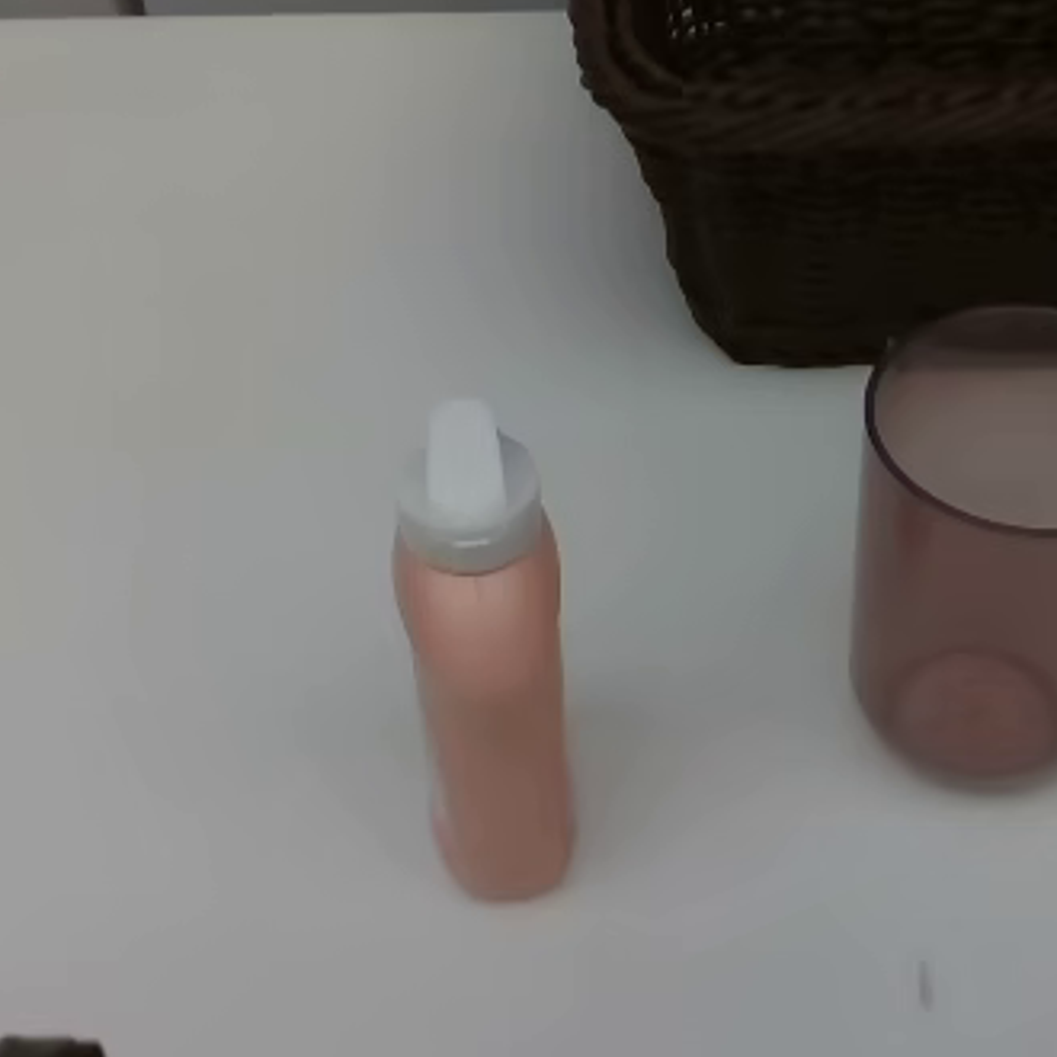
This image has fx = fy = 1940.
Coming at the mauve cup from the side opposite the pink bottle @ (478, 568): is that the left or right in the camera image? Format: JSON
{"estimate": "right"}
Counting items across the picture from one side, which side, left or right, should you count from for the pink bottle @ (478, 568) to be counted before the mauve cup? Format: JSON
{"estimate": "left"}
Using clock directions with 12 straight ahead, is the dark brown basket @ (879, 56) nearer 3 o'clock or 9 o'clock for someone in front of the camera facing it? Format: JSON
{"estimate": "9 o'clock"}
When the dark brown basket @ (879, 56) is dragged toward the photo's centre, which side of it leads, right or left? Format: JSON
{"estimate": "left"}
